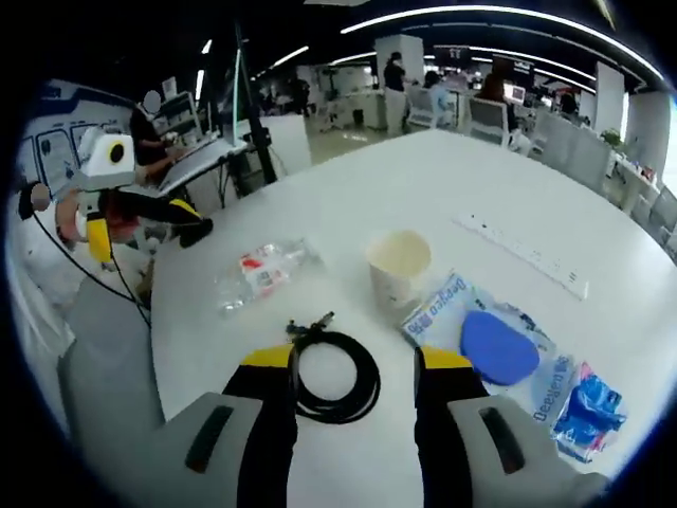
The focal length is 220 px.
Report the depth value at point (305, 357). That's 22.7 centimetres.
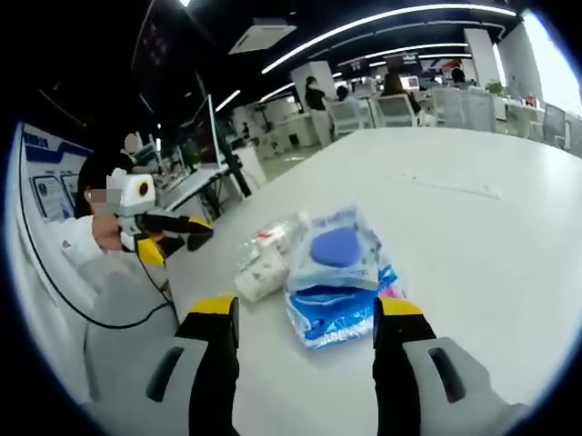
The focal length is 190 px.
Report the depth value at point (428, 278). That's 20.9 centimetres.
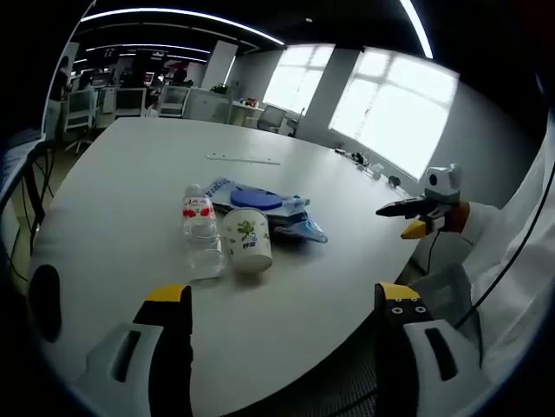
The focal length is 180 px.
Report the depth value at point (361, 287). That's 30.1 centimetres.
